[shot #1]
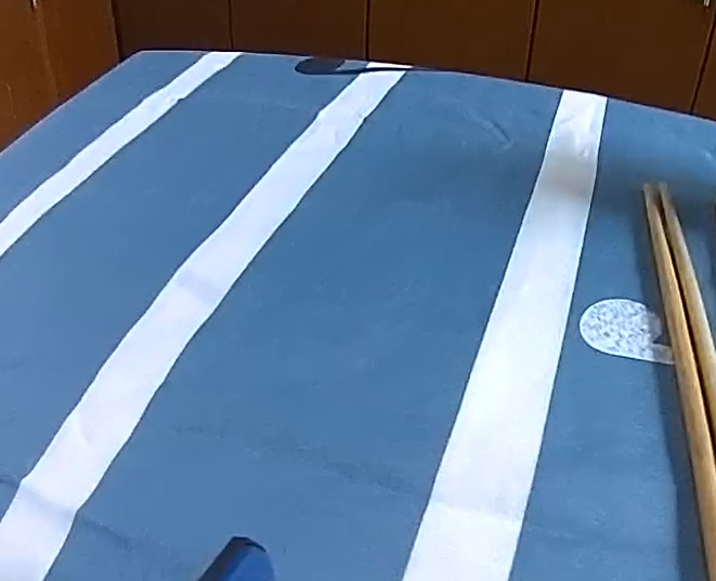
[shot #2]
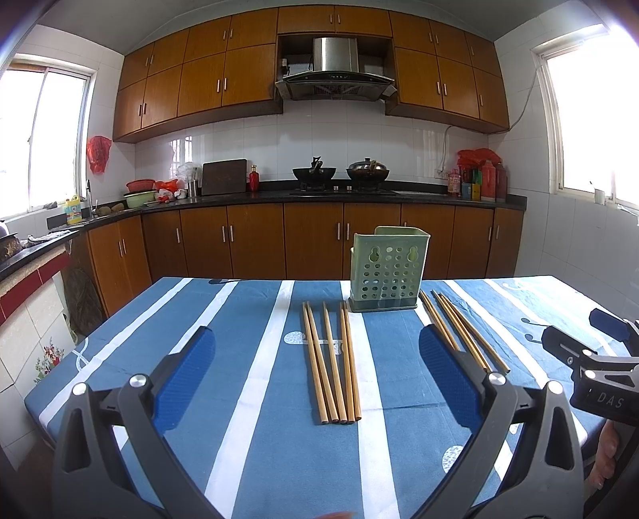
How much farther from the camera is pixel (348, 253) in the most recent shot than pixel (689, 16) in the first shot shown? 41.4 centimeters
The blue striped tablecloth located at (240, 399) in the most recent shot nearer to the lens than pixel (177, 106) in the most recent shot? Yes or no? Yes
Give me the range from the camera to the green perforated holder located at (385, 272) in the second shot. Approx. 40.6 centimeters
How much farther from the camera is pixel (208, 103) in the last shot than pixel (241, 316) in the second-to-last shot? 118.3 centimeters
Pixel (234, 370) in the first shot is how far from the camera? Approx. 23.2 centimeters
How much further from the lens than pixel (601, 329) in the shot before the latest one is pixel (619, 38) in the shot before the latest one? Approx. 103.3 centimeters
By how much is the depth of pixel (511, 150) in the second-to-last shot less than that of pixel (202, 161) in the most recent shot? 158.1 centimeters
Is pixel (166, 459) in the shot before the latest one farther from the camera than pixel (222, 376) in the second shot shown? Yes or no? No
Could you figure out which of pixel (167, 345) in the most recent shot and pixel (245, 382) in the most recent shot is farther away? Pixel (167, 345) in the most recent shot
